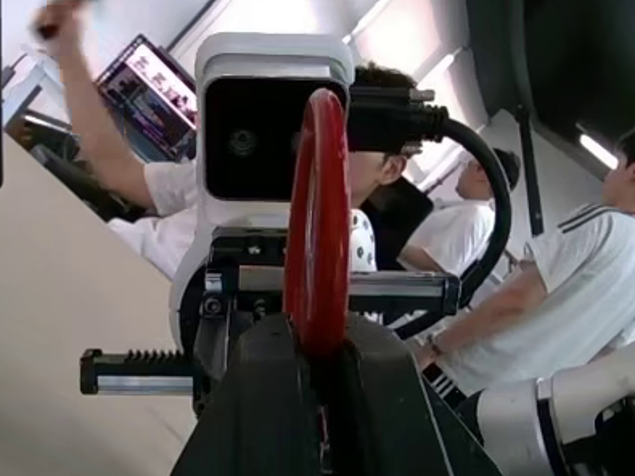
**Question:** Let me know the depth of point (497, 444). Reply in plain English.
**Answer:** 34.6 cm.

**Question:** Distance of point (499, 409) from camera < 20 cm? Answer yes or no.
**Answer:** No

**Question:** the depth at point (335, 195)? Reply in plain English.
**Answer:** Its depth is about 7.9 cm.

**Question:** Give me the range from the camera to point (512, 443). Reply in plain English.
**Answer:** I'd estimate 34.2 cm.

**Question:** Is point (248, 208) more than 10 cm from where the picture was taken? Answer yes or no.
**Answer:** Yes

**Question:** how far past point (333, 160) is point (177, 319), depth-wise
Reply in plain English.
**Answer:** I'd say 12.6 cm.

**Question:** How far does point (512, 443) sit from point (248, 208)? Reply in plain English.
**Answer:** 22.5 cm or so.

